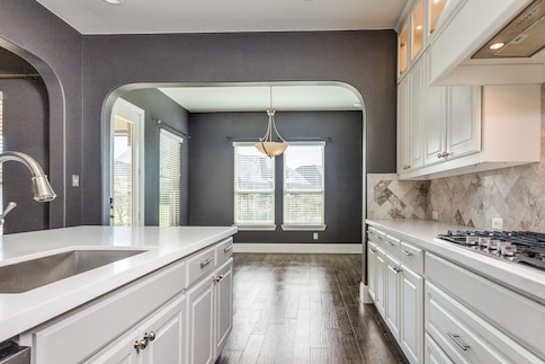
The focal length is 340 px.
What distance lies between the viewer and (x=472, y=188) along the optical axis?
2569 mm

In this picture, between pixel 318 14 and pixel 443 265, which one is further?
pixel 318 14

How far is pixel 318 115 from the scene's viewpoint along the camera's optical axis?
23.0 ft

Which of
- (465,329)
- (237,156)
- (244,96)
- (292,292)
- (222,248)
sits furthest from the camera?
(237,156)

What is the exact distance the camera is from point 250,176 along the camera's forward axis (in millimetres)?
7175

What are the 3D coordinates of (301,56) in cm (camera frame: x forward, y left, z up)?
(372, -32, 132)

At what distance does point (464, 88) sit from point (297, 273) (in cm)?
367

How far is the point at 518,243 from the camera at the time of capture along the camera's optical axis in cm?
135

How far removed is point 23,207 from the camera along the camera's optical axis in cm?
385

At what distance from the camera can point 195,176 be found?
7308 mm

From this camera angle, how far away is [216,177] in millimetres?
7288

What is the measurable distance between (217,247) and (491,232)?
1.62 metres

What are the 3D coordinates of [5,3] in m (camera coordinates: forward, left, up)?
(3.07, 2.17, 1.45)

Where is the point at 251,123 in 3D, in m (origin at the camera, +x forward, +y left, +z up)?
(7.19, 0.41, 1.19)

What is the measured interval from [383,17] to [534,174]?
224 centimetres

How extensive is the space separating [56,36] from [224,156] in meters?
3.88

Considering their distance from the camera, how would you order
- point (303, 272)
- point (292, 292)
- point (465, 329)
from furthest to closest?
point (303, 272)
point (292, 292)
point (465, 329)

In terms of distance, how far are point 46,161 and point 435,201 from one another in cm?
402

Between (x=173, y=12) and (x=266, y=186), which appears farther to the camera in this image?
(x=266, y=186)

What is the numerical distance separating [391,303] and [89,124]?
142 inches

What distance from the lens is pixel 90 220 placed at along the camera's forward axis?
391 centimetres

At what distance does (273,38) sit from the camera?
12.3 ft

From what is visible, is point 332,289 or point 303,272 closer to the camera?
point 332,289
